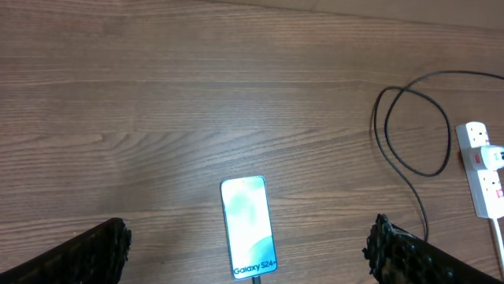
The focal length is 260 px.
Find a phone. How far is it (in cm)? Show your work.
Position in the image: (250, 243)
Endpoints: (227, 230), (270, 224)
Size in pixels = √((270 − 227)² + (230 − 224)²) = 43 px
Real size ≈ 7.1 cm
Depth = focal length × real size ÷ size in pixels = 260 × 7.1 ÷ 43 = 42.9 cm
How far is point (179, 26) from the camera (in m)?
0.46
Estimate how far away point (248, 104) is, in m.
0.47
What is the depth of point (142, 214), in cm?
39.4
